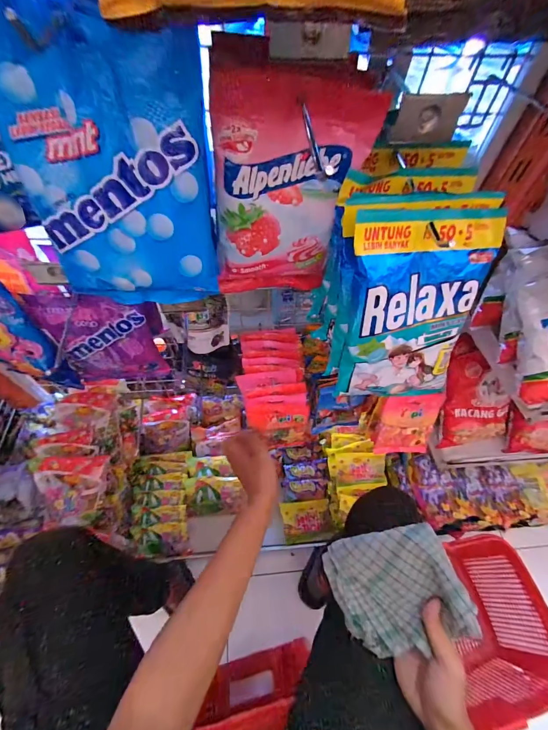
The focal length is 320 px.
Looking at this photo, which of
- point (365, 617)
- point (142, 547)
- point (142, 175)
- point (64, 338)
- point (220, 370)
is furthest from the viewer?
point (142, 547)

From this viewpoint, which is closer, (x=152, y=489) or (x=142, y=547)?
(x=142, y=547)

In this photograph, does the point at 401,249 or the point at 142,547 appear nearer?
the point at 401,249

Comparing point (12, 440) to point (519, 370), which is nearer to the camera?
point (519, 370)

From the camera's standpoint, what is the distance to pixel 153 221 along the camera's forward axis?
0.821 feet

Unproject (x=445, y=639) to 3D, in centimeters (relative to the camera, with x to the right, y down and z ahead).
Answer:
(17.6, 28.3, 33.2)

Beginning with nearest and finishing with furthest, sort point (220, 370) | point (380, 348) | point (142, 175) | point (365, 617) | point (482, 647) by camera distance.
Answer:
point (142, 175)
point (380, 348)
point (365, 617)
point (220, 370)
point (482, 647)

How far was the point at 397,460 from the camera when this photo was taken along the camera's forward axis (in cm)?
85.0

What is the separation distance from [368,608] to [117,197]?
19.09 inches

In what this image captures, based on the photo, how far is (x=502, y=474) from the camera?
0.85 metres

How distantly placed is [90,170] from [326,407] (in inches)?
19.75

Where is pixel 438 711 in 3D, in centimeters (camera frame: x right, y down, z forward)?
(16.3, 34.3, 31.9)

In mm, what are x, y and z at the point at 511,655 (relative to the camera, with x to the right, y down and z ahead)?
(559, 684, 759)

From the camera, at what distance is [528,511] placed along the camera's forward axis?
0.80 meters

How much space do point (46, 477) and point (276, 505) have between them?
50.5 cm

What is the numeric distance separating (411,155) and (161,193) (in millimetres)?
242

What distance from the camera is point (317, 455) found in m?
0.89

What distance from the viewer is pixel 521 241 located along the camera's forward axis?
0.44 metres

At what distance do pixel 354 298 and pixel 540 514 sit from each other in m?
0.94

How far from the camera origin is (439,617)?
0.34m

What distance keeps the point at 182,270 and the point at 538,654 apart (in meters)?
1.09

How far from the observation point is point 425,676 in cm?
33.8

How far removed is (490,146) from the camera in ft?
1.28
